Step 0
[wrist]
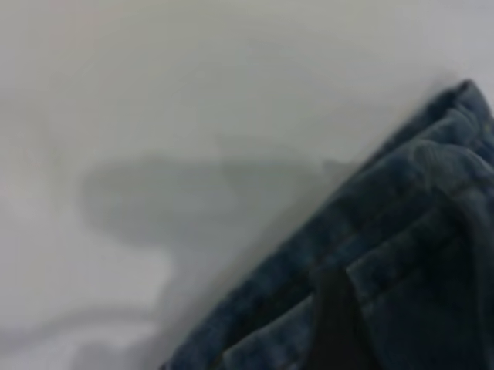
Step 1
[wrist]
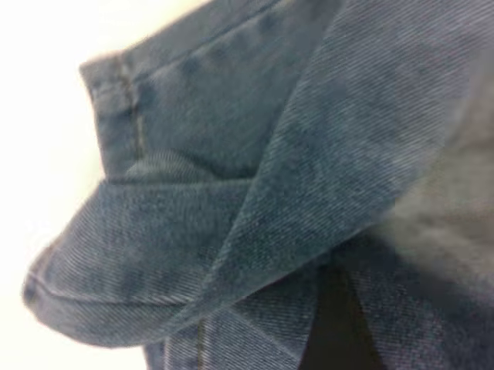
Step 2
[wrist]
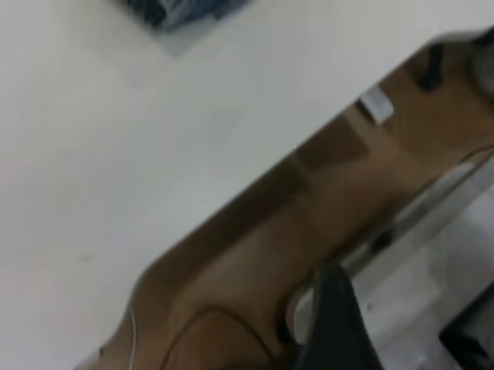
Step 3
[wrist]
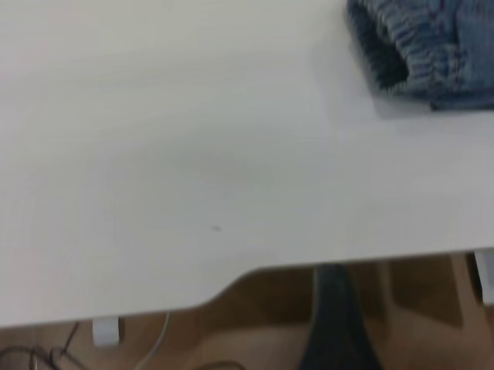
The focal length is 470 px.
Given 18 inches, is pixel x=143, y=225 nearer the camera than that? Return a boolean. true
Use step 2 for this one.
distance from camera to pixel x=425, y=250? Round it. About 26 inches.
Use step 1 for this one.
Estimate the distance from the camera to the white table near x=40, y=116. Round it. Roughly 9 inches.
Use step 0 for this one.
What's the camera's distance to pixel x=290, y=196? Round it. 8 inches, roughly.
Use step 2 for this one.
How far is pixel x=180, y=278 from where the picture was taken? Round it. Maybe 35 inches.
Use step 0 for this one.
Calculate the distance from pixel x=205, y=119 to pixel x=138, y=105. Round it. I get 1 inch.
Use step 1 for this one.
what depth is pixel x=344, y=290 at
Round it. About 4 inches.
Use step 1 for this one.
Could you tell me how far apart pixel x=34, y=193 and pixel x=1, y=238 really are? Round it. 1 inch
